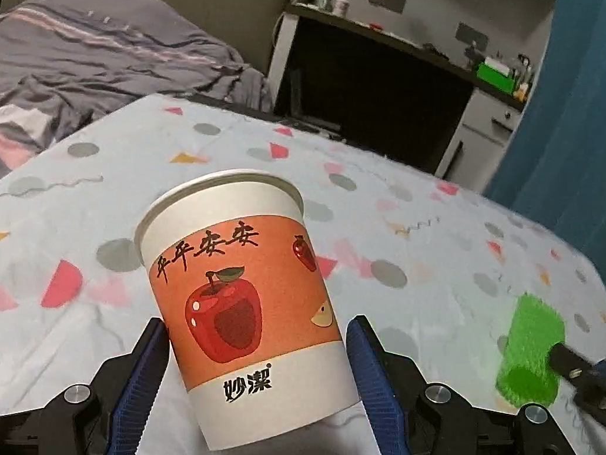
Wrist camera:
Q1. What's the actual width across the paper cup at <225, 248> in cm? Roughly is fine.
A1. 5

Q2. What's the range from the camera to the paper cup at <225, 248> in cm? Roughly is fine.
A2. 10

